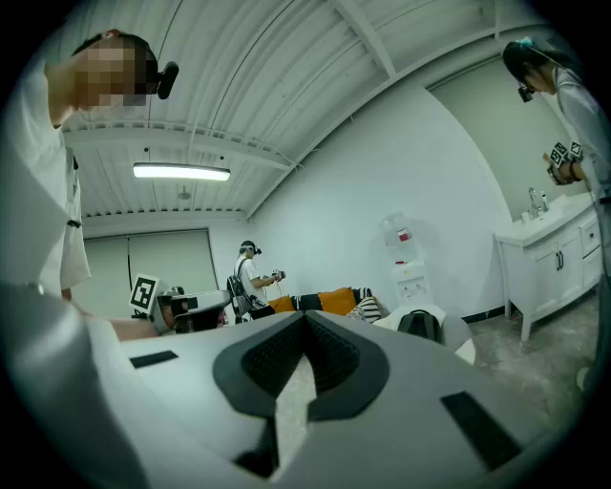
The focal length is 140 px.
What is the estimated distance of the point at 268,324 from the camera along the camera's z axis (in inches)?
3.49

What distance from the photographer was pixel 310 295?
2.33 metres

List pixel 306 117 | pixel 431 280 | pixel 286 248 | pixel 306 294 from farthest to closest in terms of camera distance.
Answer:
pixel 286 248 → pixel 306 294 → pixel 306 117 → pixel 431 280

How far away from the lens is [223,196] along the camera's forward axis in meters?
2.68

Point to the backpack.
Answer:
(418,324)

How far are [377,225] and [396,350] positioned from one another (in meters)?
1.70

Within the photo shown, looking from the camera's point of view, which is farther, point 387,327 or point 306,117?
point 306,117

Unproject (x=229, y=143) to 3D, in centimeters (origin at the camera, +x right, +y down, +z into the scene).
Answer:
(-100.6, -128.6, 154.3)

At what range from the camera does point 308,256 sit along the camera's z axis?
2340 millimetres

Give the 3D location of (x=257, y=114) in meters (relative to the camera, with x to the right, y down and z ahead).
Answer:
(-0.586, -1.534, 1.342)

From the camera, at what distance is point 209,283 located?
269.6 cm

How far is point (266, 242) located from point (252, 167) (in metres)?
1.63

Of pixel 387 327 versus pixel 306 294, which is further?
pixel 306 294

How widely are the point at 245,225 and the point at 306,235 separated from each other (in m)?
2.06

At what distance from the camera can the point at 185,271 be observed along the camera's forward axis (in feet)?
7.96

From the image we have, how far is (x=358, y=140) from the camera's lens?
1.57 m

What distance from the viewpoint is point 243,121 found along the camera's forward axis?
4.540 feet

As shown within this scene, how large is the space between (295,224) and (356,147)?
1.55 meters
